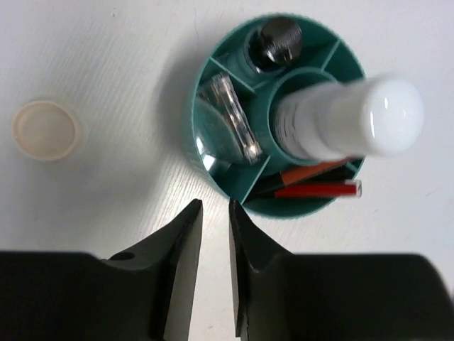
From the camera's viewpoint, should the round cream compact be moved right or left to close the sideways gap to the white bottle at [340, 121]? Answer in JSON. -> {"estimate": "right"}
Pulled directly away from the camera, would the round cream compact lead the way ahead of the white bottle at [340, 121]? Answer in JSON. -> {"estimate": "yes"}
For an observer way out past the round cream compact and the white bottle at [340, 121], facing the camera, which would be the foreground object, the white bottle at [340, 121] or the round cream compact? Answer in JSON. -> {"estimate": "the round cream compact"}
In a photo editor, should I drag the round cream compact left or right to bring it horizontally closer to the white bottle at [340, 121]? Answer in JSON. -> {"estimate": "right"}
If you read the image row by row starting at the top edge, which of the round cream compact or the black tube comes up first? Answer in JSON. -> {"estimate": "the black tube"}
